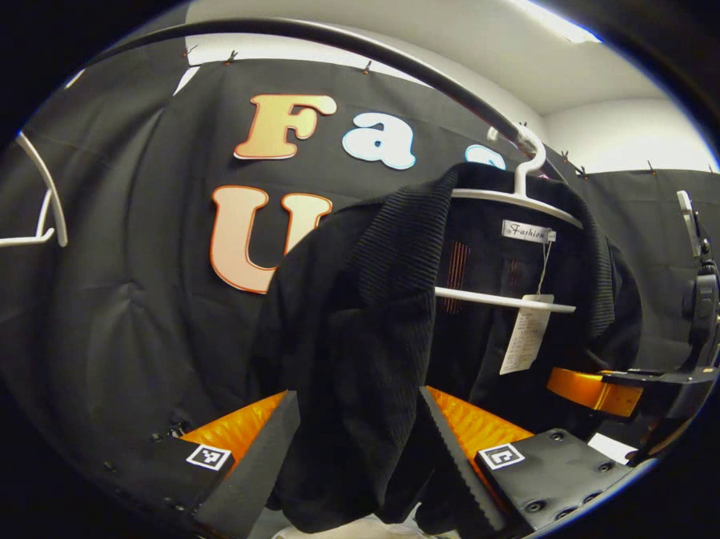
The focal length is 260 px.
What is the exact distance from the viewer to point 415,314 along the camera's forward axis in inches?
6.09

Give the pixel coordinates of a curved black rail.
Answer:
(327,37)

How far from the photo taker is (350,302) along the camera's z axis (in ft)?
0.601

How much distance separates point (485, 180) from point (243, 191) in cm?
64.5

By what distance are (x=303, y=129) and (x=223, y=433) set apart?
0.852 metres

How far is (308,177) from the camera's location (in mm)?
685

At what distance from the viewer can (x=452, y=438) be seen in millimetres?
78

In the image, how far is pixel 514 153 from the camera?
0.792m

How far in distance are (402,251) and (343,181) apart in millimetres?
610

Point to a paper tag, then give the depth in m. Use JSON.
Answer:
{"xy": [525, 337], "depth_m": 0.190}

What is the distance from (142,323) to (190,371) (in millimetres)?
254

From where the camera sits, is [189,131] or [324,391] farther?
[189,131]

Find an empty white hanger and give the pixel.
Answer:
[45,225]

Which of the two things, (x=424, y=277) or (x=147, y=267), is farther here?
(x=147, y=267)

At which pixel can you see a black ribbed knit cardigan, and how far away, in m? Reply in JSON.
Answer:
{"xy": [359, 321], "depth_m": 0.175}

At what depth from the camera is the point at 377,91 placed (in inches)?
30.15

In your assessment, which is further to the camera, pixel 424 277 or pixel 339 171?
pixel 339 171

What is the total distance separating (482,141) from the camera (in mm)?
825

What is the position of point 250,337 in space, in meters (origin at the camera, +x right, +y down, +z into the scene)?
(-0.329, 0.228, 0.694)

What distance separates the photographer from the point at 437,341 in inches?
7.87

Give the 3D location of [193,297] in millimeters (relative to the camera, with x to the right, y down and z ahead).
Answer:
(-498, 92, 646)
